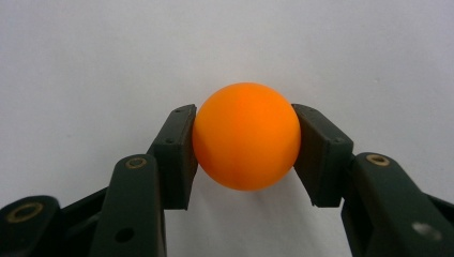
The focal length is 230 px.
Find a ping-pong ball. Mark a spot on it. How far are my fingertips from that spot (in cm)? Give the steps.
Where the fingertips would meet: at (244, 146), depth: about 11.2 cm
Ping-pong ball: at (246, 133), depth: about 8.3 cm
Ahead = object depth - fingertip depth = 8.3 - 11.2 = -2.9 cm
Right of the fingertips: about -0.2 cm
Down from the fingertips: about -0.7 cm
Straight-line distance = sqrt(ahead^2 + right^2 + down^2) = sqrt((-2.9)^2 + (-0.2)^2 + (-0.7)^2) = 3.0 cm
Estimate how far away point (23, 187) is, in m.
0.127
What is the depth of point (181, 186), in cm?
8.0
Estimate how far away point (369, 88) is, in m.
0.124
